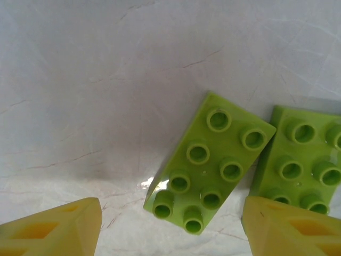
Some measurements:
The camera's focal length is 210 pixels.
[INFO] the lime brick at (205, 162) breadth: 3.2 cm
